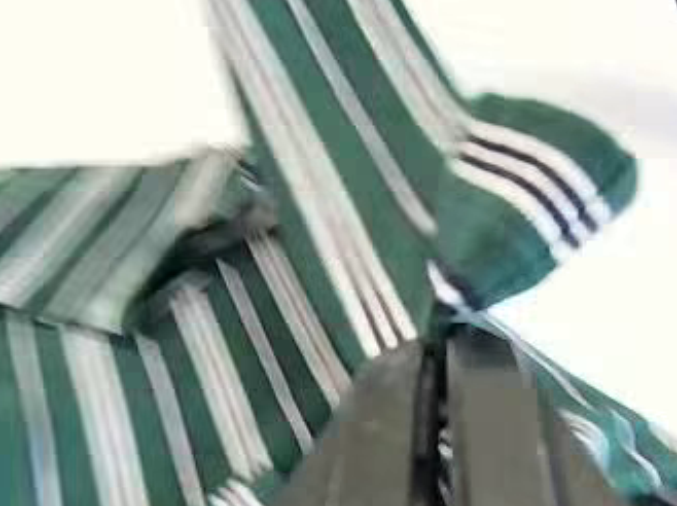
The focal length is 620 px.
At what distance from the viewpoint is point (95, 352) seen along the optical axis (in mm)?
215

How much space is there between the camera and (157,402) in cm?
20.3

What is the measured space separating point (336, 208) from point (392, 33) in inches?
1.58

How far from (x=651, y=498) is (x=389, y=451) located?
0.145 metres

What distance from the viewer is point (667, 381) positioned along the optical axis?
24.3 cm

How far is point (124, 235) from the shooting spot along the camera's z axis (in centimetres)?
24.3

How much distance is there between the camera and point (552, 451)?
6.3 cm

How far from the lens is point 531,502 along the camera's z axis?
5.8 centimetres

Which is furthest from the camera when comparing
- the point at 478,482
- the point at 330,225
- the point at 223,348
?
the point at 223,348

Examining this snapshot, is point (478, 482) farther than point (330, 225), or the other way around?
point (330, 225)

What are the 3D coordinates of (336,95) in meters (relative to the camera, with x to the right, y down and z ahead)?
(0.000, -0.033, 0.137)

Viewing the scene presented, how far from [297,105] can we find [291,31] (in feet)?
0.058

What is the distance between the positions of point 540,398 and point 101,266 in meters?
0.194

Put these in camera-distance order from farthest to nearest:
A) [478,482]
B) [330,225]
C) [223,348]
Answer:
1. [223,348]
2. [330,225]
3. [478,482]

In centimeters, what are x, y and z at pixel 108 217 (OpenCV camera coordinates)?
(-8.7, -1.3, 24.8)

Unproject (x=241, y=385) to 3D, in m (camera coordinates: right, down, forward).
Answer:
(-0.032, 0.044, 0.207)

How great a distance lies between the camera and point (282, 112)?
0.145m

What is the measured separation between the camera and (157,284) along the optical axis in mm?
248

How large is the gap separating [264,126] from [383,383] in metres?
0.088

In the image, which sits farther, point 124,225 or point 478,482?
point 124,225

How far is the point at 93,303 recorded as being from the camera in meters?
0.223

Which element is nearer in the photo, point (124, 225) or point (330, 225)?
point (330, 225)

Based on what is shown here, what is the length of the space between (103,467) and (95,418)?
1.7 cm
